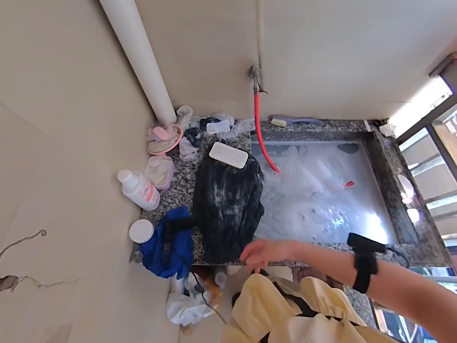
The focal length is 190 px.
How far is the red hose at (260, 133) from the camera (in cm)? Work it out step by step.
Edge pixels: (254, 94), (275, 172)
Actual size parallel to the image plane ≈ 33.5 cm
Apparent size = √((275 - 254)² + (172 - 94)²) = 81 px
Depth = focal length × actual size / apparent size = 190 × 33.5 / 81 = 78.6 cm
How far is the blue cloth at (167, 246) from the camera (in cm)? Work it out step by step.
Edge pixels: (179, 206), (179, 279)
Actual size parallel to the image plane ≈ 23.1 cm
Apparent size = 279 - 206 = 73 px
Depth = focal length × actual size / apparent size = 190 × 23.1 / 73 = 60.1 cm
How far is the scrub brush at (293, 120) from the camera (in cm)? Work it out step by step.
Edge pixels: (269, 119), (323, 123)
Actual size parallel to the image plane ≈ 23.8 cm
Apparent size = √((323 - 269)² + (123 - 119)²) = 54 px
Depth = focal length × actual size / apparent size = 190 × 23.8 / 54 = 83.7 cm
